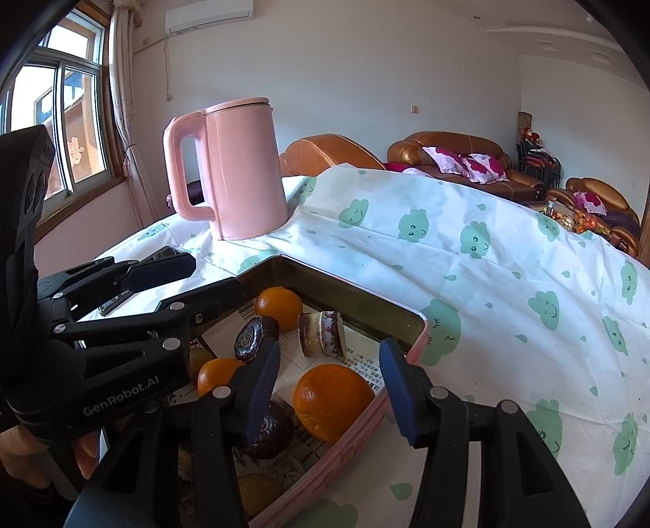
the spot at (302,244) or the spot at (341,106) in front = the spot at (302,244)
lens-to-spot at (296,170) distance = 145.9 cm
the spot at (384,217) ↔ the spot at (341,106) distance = 232.4 cm
